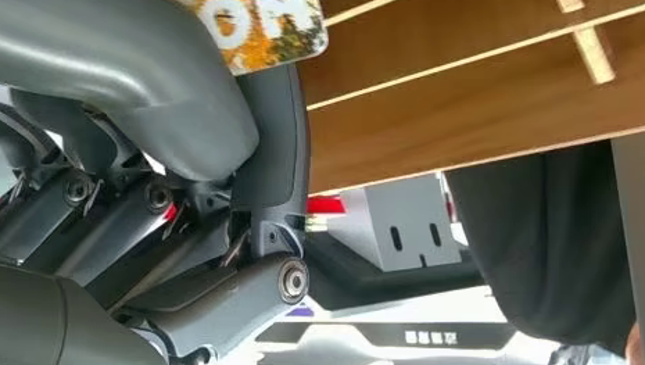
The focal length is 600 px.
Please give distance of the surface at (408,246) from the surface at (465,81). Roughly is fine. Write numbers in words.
One thousand fifty-seven millimetres
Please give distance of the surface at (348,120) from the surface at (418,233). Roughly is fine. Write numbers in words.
One thousand sixty-three millimetres
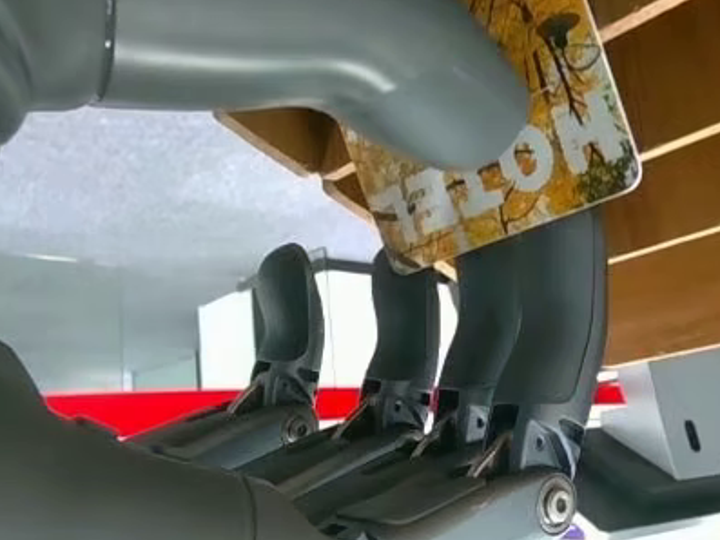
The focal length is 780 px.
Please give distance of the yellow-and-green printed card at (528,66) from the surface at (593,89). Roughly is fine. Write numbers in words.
Ten millimetres
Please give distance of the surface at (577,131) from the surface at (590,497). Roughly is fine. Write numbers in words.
One thousand forty-nine millimetres
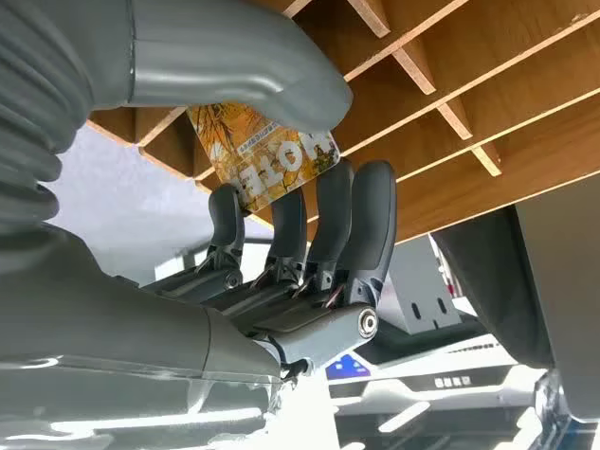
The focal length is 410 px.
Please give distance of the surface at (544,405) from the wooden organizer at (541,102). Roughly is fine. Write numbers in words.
Five thousand seven hundred sixty-eight millimetres
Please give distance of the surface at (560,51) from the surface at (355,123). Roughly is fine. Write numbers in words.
Sixty-eight millimetres
